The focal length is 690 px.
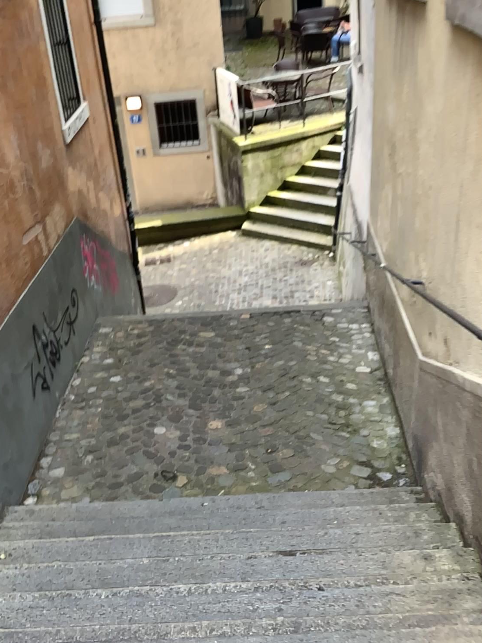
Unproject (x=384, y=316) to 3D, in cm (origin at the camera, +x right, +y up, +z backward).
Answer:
(102, 4, -495)

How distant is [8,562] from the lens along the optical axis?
2.99 meters

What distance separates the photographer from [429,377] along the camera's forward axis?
3476 mm

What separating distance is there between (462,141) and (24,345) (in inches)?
113

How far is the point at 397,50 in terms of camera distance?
13.7 feet

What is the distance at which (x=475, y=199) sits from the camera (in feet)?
8.40

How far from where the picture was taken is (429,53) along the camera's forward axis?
311 cm

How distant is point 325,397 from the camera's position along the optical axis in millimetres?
4847

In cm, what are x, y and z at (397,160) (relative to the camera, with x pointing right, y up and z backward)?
(98, 101, -431)

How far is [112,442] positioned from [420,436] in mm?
1979

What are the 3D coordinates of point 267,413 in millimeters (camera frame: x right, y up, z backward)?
(181, -622, -4757)

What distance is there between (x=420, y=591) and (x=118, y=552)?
1325 millimetres

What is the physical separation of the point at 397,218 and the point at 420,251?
0.78 metres

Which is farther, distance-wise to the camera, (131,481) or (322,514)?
(131,481)

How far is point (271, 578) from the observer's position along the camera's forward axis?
2656mm

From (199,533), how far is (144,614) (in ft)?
2.79

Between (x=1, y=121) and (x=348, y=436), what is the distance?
2.93 meters

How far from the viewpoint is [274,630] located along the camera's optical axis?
2263 mm

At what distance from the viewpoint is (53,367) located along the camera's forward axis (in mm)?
4954
